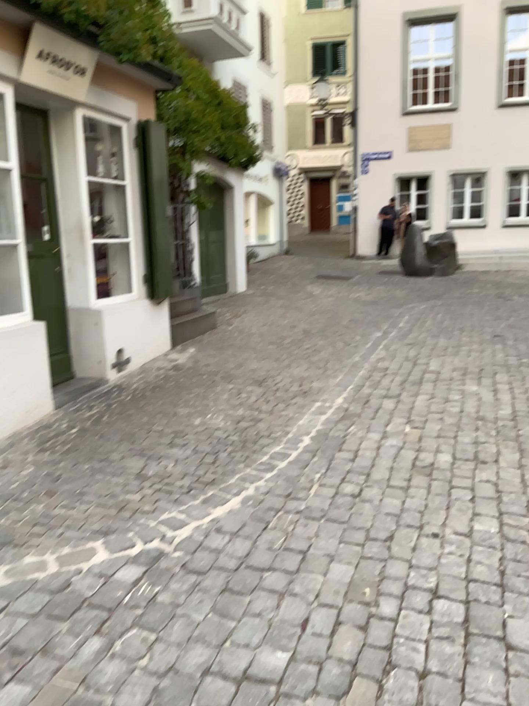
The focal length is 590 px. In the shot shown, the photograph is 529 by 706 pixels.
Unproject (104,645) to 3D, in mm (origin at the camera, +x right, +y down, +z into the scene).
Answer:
(-563, 1028, 2072)

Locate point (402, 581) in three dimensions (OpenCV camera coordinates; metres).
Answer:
(0.55, 0.93, 2.38)

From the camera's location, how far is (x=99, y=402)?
470cm

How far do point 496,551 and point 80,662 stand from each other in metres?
1.74

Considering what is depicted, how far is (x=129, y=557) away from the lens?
2594mm

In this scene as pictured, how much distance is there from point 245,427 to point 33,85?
2.88 m

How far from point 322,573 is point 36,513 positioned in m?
1.50

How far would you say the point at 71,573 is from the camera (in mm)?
2480

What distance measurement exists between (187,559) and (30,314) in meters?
2.79

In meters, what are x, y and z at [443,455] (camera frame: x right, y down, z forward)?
(1.10, 0.64, 3.66)

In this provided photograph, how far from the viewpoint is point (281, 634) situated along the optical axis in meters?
2.11

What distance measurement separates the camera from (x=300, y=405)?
471 cm

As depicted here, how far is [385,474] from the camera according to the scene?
340 centimetres

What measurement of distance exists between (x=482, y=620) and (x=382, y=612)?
0.35 m

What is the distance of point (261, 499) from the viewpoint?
312 cm

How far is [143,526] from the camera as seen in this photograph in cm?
285

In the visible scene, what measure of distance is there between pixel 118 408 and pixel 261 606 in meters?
2.64

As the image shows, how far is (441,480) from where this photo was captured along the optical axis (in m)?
3.31
